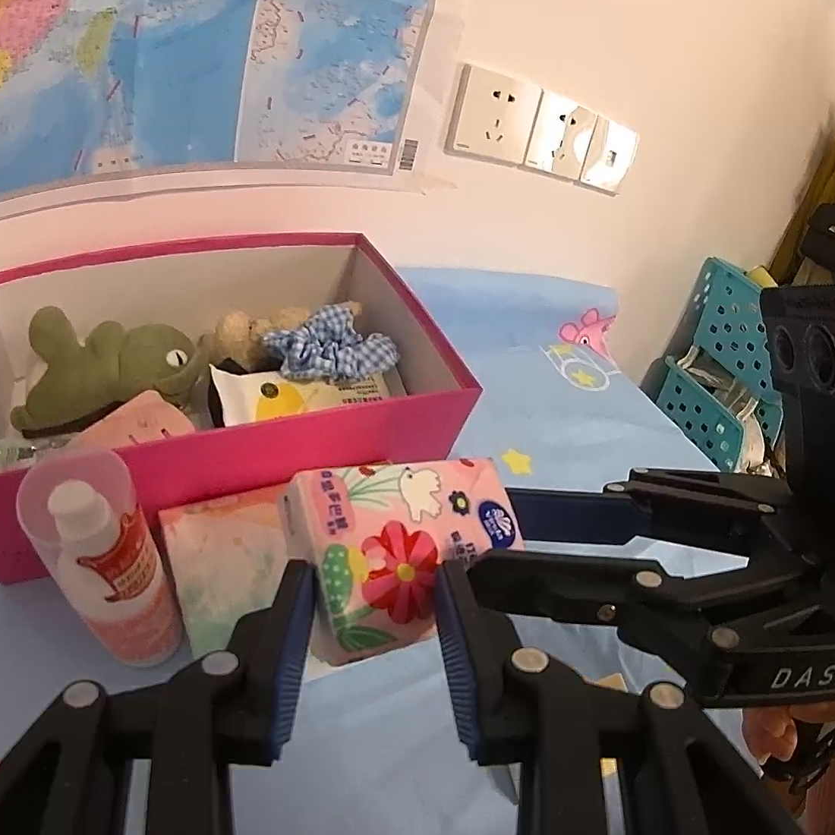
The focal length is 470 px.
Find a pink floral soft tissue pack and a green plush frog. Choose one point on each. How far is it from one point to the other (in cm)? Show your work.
Pink floral soft tissue pack: at (377, 530), depth ≈ 12.3 cm
Green plush frog: at (86, 379), depth ≈ 22.2 cm
Offset in the image plane ≈ 17.4 cm
Depth offset = 22.2 - 12.3 = 9.9 cm
Distance = sqrt(offset in the image plane^2 + depth offset^2) = sqrt(17.4^2 + 9.9^2) = 20.0 cm
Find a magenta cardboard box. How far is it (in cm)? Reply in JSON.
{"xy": [184, 283], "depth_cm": 28.4}
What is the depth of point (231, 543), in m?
0.185
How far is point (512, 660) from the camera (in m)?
0.077
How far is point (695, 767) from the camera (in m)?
0.050
